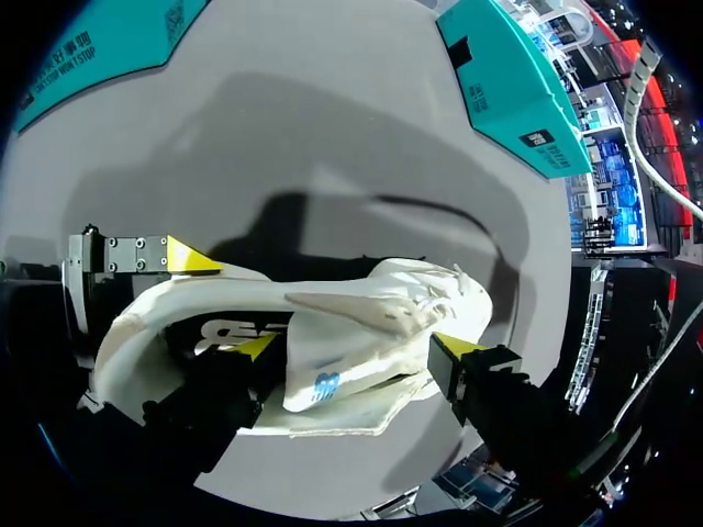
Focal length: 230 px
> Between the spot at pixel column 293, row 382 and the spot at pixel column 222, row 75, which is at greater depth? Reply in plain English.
I think the spot at pixel column 222, row 75.
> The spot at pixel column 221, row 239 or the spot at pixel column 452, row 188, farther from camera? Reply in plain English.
I'd go with the spot at pixel column 452, row 188.
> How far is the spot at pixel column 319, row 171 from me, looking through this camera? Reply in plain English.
I'd say 18.4 centimeters.
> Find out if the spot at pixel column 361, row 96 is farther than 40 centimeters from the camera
nope
